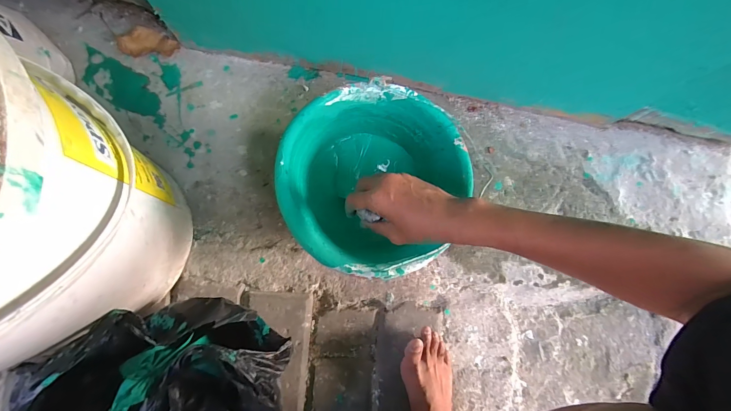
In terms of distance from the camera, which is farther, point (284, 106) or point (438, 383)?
point (284, 106)

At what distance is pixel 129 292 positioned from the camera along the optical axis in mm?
358

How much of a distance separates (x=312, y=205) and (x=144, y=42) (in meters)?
0.386

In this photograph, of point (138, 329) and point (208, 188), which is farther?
point (208, 188)

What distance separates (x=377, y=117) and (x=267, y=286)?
0.305 meters

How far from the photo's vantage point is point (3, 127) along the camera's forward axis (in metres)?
0.173

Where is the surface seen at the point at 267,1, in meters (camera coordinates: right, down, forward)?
(-0.143, -0.296, 0.466)

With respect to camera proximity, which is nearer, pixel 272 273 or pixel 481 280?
pixel 272 273

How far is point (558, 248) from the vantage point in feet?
0.947

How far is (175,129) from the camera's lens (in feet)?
1.696

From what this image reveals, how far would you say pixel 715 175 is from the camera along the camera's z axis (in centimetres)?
60.8

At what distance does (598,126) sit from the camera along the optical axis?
23.31 inches

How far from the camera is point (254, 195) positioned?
0.526 meters

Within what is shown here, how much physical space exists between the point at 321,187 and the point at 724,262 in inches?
16.41

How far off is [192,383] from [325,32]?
517mm

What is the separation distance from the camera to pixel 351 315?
1.673ft

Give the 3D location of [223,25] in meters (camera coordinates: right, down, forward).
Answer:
(-0.209, -0.264, 0.471)

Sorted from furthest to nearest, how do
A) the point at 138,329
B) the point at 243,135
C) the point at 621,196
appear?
the point at 621,196
the point at 243,135
the point at 138,329

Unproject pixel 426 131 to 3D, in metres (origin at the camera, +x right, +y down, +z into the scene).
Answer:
(0.084, -0.103, 0.445)

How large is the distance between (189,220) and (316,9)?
0.374m

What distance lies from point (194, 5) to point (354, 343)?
0.543 m

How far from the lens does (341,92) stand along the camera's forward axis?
1.328ft

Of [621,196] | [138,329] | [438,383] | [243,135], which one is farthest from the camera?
[621,196]
